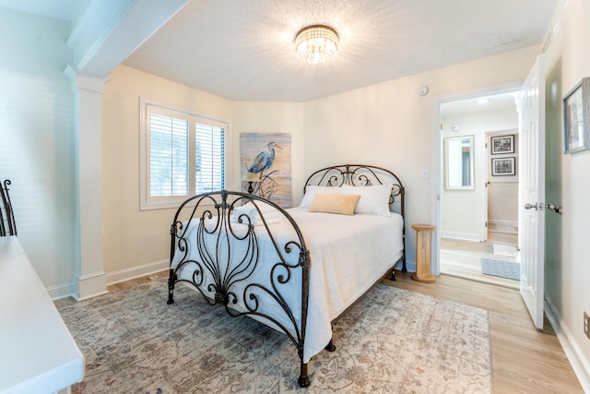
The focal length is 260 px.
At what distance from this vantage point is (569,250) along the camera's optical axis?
178 cm

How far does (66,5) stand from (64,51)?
0.42 m

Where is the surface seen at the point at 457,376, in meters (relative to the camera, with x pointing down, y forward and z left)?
(1.03, 1.49, -0.94)

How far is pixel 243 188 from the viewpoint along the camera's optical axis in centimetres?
430

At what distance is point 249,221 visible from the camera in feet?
5.69

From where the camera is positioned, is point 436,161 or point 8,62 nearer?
point 8,62

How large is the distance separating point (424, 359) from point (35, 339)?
1.90 meters

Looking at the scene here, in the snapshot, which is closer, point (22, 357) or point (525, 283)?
point (22, 357)

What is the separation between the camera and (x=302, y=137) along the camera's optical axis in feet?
14.3

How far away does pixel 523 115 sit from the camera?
8.50 ft

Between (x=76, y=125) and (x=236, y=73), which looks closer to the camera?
(x=76, y=125)

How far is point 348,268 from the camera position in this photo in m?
1.87

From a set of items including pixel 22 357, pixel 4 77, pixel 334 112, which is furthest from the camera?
pixel 334 112

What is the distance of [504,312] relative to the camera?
223 centimetres

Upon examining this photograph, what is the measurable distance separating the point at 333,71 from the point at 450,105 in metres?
2.70

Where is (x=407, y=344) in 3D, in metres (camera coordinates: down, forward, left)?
(1.02, 1.78, -0.78)

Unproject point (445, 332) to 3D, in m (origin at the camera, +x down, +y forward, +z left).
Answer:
(1.01, 1.92, -1.12)

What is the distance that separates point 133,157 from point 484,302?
4.03m

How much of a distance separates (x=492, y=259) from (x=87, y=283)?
5.01 m

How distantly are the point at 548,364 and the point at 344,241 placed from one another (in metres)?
1.42

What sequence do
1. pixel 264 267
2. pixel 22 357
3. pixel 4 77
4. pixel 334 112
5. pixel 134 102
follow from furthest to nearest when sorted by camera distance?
pixel 334 112 > pixel 134 102 > pixel 4 77 > pixel 264 267 > pixel 22 357

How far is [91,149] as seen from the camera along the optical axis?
2588mm

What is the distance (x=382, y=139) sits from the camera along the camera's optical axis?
11.7ft
